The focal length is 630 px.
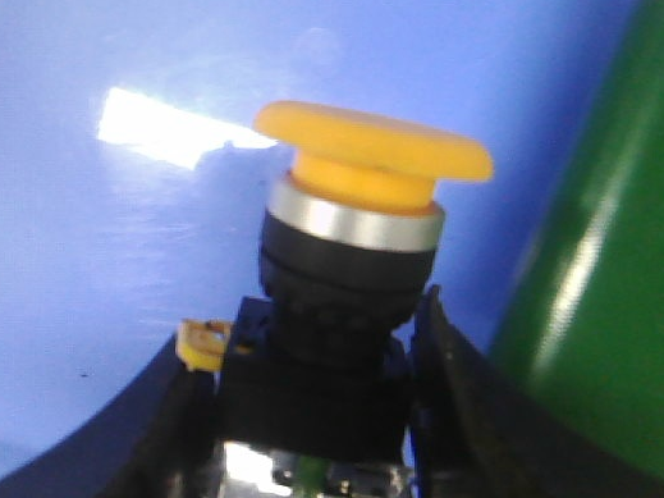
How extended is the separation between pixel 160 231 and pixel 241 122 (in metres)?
0.04

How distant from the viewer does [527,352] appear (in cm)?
16.0

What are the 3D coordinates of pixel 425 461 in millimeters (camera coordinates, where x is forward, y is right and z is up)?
(108, 16, -36)

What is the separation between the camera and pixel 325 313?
10.1 cm

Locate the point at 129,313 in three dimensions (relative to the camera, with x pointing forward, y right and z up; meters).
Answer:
(0.210, -0.068, -0.021)

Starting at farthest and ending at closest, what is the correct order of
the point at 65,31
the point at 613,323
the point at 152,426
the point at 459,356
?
the point at 65,31, the point at 613,323, the point at 459,356, the point at 152,426

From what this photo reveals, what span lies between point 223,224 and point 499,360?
0.10m

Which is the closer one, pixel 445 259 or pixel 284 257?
pixel 284 257

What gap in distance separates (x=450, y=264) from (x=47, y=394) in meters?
0.14

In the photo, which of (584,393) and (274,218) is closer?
(274,218)

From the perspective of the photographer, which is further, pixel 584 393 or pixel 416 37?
pixel 416 37

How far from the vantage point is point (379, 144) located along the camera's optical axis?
95mm

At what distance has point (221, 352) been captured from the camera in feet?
0.34

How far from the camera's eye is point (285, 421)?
0.343 feet

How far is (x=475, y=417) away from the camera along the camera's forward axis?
8.8cm

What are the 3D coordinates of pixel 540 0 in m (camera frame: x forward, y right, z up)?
(0.206, 0.068, 0.081)

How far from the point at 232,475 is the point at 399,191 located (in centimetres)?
5.6

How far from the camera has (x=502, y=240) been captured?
8.55 inches

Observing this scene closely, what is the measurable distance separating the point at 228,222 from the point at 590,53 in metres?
0.13

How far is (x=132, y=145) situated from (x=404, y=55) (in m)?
0.09

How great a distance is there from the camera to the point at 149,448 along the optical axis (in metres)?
0.08

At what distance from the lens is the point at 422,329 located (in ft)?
0.39

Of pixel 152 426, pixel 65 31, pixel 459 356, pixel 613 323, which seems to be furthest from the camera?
pixel 65 31
